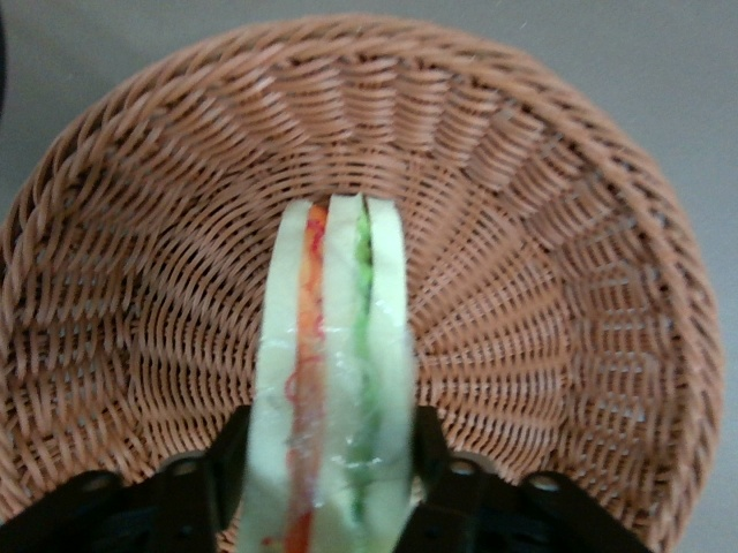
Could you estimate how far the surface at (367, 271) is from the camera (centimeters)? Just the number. 16
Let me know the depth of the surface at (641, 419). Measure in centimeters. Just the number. 19
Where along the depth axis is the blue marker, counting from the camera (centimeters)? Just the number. No blue marker in view.
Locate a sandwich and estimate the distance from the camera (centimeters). (336, 381), 14 cm
